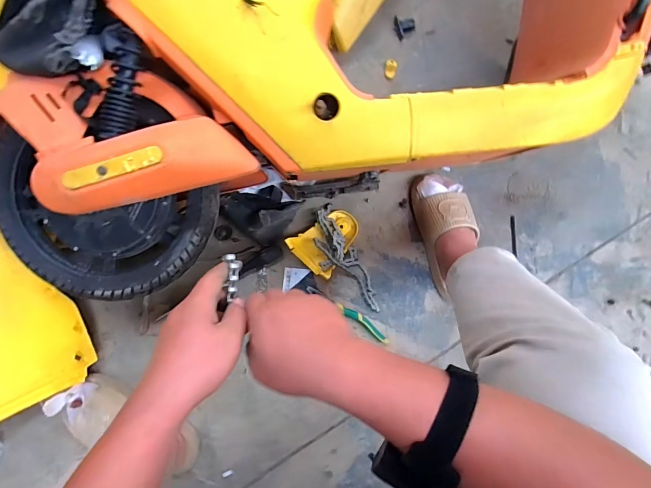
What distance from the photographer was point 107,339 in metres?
0.742

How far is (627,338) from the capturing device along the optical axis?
774 millimetres

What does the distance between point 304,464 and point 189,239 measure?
0.498 m

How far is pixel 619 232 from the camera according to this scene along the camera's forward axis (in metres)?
0.801

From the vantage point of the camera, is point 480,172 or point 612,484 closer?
point 612,484

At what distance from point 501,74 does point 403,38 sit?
24.7 cm

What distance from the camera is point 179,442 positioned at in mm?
691

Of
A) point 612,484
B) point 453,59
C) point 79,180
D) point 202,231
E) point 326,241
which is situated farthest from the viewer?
point 453,59

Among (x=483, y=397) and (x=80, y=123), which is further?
(x=80, y=123)

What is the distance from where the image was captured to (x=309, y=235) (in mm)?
771

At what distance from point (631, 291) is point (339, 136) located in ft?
2.411

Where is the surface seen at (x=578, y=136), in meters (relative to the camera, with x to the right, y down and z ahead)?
(0.412, -0.176, 0.582)

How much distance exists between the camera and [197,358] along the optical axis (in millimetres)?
297

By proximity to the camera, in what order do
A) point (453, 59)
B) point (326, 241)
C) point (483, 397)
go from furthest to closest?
point (453, 59) → point (326, 241) → point (483, 397)

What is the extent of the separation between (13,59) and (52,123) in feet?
0.393

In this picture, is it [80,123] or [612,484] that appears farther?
[80,123]

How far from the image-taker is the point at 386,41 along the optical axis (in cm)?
87.4

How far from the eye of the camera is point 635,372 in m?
0.288

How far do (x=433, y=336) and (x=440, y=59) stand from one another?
2.138 feet

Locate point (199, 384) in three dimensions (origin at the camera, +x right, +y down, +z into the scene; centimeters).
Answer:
(-10.2, 11.5, 29.1)

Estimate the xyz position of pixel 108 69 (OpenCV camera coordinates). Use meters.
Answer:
(-0.336, -0.271, 0.553)

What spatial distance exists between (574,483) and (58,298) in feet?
2.797

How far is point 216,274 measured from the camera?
1.177 feet
